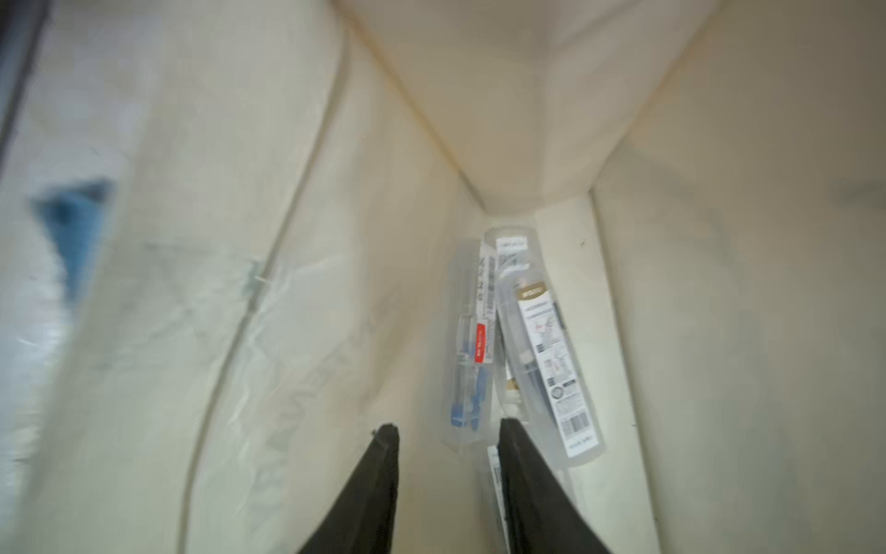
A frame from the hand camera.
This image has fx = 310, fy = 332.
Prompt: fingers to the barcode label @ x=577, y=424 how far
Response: Approximately 150 mm.

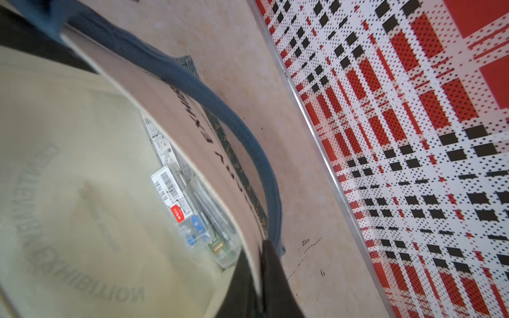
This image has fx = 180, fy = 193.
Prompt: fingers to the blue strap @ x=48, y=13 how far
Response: Approximately 138 mm.

